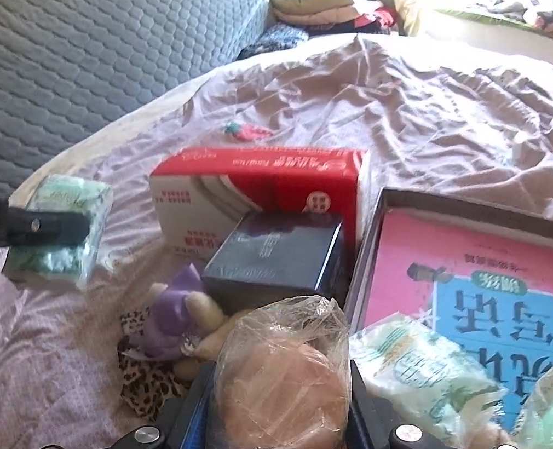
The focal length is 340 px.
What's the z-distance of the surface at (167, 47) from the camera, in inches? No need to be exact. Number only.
37

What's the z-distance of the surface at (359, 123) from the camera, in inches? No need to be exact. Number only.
20

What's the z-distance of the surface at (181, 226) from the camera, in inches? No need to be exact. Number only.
11

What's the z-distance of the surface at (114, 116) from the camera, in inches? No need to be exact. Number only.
31

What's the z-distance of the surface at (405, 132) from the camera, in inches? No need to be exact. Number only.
19

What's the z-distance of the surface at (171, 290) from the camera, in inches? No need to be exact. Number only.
8

